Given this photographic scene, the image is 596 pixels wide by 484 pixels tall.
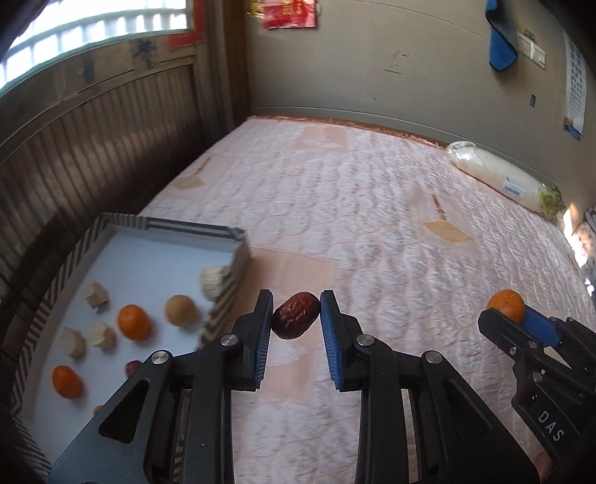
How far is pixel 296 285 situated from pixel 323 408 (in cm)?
11.0

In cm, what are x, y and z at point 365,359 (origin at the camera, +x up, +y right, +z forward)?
(-4.2, 2.5, 7.2)

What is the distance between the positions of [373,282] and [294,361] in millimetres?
103

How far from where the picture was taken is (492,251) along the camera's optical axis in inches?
8.99

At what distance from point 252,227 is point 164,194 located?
0.18 meters

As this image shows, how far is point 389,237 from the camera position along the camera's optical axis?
0.24 m

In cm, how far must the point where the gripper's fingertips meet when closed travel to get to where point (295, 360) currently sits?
6.1

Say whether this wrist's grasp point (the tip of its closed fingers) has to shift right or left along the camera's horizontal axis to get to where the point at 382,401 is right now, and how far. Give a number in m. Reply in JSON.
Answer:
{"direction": "right", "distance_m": 0.025}

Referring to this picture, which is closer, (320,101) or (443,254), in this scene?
(443,254)

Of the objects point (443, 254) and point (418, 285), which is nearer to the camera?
point (418, 285)

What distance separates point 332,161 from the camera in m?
0.36

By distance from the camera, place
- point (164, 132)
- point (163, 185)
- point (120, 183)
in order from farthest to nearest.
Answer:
point (163, 185)
point (164, 132)
point (120, 183)

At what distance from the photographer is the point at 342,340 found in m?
0.08

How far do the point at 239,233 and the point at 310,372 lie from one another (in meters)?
0.13

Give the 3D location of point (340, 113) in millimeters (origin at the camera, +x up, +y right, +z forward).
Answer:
(422, 148, 649)

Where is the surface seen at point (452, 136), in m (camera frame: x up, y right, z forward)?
(0.363, 0.538, 0.583)

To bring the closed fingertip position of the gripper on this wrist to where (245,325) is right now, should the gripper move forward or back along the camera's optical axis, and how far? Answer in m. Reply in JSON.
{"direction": "back", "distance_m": 0.041}

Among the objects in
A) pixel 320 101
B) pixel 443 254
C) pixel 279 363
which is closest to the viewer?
pixel 279 363

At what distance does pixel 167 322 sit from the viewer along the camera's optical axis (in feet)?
0.57

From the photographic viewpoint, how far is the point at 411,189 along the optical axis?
317 mm

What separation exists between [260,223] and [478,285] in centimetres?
26.5

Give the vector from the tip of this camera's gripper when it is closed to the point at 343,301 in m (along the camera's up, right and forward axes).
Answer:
(-0.016, 0.043, 0.063)

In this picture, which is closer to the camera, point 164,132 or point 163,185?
point 164,132

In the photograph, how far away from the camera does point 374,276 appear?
0.691 ft

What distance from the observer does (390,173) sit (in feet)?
1.13

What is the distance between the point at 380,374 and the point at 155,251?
257 millimetres

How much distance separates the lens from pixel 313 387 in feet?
0.47
